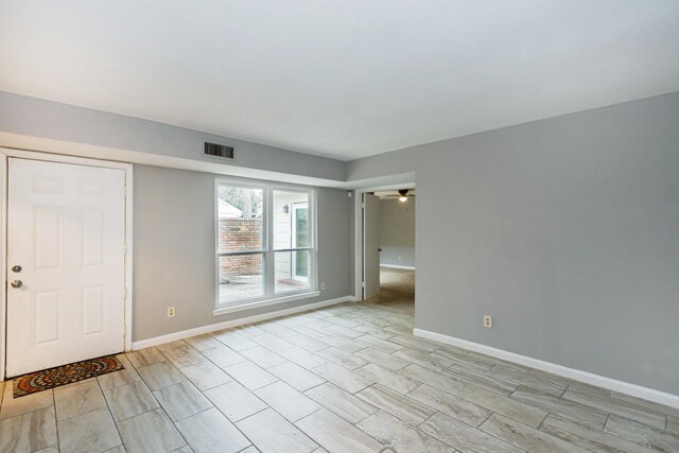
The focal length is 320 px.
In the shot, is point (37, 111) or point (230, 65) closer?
point (230, 65)

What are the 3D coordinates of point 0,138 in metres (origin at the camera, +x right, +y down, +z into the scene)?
(-2.97, -0.77, 2.77)

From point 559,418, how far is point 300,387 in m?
2.12

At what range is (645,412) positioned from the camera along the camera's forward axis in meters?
2.55

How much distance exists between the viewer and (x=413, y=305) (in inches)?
238

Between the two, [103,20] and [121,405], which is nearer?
[103,20]

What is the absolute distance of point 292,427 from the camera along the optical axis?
7.70 feet

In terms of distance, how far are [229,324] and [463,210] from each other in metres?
3.61

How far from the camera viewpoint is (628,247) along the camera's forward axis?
2.87m

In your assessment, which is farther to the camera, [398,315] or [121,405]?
[398,315]

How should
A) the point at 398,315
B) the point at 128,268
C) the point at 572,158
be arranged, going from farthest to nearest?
the point at 398,315, the point at 128,268, the point at 572,158

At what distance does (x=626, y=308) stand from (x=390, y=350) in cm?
232

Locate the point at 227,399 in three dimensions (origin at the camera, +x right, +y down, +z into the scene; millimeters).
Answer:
(-961, 1485, 2715)

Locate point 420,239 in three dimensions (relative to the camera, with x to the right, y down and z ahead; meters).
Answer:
(1.11, 0.17, 4.32)

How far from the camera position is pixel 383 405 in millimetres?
2617

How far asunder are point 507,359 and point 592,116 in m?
2.64

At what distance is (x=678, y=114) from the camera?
104 inches

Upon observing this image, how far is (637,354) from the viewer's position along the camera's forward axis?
2.81 m

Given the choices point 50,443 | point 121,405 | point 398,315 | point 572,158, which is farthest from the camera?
point 398,315

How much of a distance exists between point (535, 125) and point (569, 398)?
2.64m

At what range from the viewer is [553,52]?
6.81 feet

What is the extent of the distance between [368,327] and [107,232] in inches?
140

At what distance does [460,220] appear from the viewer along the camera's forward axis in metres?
3.95
